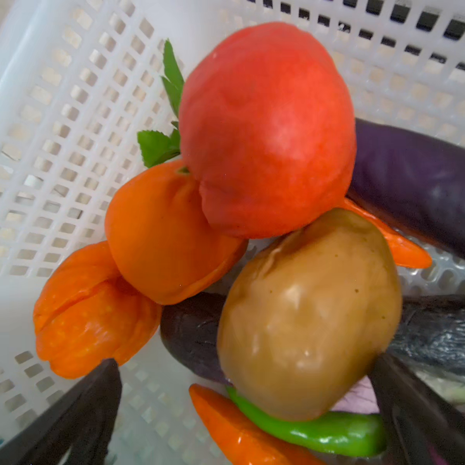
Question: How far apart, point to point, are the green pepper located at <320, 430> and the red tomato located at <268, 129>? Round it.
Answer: 6 inches.

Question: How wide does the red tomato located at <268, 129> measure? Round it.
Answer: 2 inches.

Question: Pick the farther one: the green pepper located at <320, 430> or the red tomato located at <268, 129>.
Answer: The green pepper.

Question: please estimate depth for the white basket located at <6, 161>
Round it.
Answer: 5 inches.

